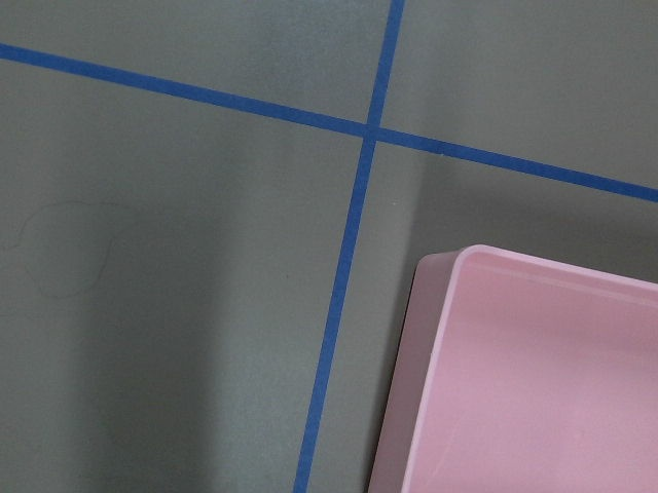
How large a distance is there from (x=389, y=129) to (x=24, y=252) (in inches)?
10.82

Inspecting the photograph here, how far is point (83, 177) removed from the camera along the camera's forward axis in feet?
1.100

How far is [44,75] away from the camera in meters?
0.331

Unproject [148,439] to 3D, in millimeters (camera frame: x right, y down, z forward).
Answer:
(-132, 141, 345)

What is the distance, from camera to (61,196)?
334 mm

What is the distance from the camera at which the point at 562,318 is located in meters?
0.366

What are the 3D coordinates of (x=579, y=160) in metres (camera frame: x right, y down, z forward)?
(0.193, -0.065, 0.368)

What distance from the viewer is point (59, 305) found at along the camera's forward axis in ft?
1.104

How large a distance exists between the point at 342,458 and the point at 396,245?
0.543 feet

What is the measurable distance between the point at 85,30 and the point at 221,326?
230 mm

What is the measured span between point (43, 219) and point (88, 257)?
0.041 m

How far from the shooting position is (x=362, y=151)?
35.2cm

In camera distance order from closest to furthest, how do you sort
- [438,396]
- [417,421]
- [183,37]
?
1. [417,421]
2. [183,37]
3. [438,396]

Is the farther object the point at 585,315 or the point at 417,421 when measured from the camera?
the point at 585,315

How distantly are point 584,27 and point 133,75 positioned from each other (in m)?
0.340

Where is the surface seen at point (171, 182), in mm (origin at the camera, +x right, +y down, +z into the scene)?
(-114, -45, 341)

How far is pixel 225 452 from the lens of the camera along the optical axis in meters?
0.350

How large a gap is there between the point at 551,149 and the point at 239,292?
0.857ft

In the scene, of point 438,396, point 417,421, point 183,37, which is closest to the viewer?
point 417,421

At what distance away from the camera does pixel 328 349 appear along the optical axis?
354 millimetres

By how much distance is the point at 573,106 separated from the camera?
36.6 cm

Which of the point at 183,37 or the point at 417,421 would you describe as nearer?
the point at 417,421
